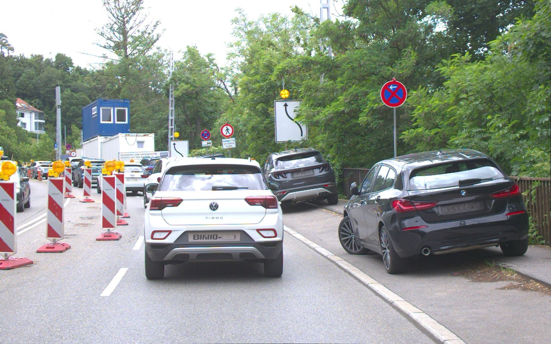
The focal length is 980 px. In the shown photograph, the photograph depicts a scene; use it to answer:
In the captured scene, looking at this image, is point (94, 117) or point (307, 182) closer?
point (307, 182)

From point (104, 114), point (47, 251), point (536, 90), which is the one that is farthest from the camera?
point (104, 114)

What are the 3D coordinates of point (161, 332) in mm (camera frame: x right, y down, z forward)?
(-1003, 1454, 8777)

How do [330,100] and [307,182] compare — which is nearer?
[307,182]

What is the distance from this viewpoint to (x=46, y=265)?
48.4ft

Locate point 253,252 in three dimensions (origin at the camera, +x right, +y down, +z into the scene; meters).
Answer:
(-0.23, 0.98, 11.56)

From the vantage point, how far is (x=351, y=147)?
92.3 ft

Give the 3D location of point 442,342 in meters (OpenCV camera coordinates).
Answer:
(1.35, 1.38, 7.85)

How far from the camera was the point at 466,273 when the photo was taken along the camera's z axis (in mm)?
12152

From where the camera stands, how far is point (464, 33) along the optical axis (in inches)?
1275

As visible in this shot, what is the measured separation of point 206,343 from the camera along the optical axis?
8.23 metres

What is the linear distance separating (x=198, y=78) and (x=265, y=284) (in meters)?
59.8

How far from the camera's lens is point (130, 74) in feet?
254

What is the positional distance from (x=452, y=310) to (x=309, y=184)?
16.8 metres

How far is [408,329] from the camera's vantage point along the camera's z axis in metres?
8.82

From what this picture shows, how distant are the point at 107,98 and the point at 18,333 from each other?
66909 millimetres

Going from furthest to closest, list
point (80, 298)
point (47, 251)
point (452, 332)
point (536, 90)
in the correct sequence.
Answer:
point (536, 90)
point (47, 251)
point (80, 298)
point (452, 332)

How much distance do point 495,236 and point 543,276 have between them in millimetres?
1123

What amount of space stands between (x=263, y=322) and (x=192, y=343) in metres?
1.22

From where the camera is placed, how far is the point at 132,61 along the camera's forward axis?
75870 mm

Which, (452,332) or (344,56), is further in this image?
(344,56)

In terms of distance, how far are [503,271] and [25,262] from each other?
6.85 metres

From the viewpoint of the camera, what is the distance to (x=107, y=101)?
74553mm
